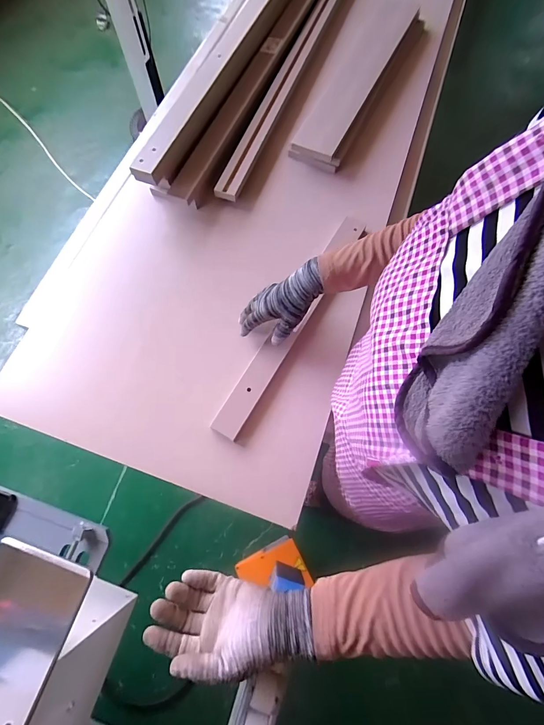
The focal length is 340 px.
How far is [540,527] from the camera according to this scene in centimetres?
16.1

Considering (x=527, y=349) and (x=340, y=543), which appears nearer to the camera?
(x=527, y=349)

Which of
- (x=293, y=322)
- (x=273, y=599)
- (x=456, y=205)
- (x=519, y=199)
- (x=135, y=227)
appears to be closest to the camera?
(x=519, y=199)

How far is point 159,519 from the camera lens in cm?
132.7

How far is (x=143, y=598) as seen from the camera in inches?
46.00

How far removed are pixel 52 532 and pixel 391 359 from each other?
2.754ft

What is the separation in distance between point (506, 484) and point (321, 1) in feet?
4.54

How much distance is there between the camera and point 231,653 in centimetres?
35.6

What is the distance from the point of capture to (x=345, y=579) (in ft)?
1.32

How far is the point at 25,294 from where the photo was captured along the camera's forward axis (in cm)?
159.5

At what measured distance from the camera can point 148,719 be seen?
111.7 cm

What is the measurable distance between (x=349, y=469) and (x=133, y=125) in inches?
84.29

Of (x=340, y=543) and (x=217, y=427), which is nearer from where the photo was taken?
(x=217, y=427)

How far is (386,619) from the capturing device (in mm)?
355

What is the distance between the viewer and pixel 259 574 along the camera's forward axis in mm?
1115

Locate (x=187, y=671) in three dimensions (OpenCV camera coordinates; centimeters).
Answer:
(-8.5, 31.0, 34.4)

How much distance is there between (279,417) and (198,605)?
0.30 meters

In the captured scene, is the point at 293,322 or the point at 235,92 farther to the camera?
the point at 235,92

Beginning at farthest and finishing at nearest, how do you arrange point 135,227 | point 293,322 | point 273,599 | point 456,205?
point 135,227
point 293,322
point 273,599
point 456,205

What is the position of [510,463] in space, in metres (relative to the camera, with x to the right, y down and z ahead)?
(0.150, 0.064, 0.217)

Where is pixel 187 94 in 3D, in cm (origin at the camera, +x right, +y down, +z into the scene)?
(-21.5, -68.4, 87.8)

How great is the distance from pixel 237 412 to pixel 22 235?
69.93 inches

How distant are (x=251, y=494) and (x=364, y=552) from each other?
2.675 ft
